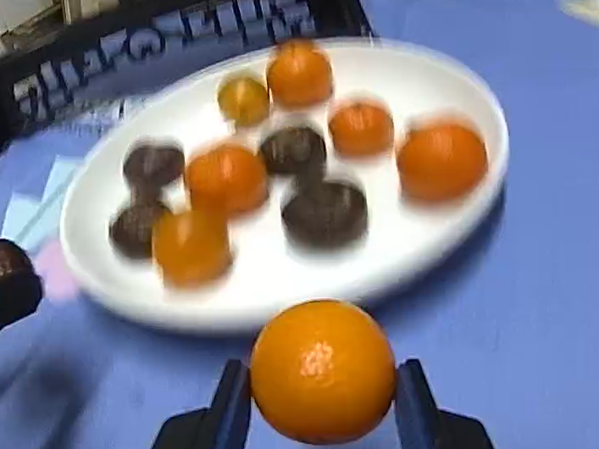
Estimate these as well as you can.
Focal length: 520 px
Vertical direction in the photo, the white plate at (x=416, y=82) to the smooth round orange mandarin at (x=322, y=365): down.
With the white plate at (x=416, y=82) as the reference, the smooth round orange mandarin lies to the left in the picture.
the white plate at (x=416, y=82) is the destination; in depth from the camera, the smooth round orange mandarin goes farther
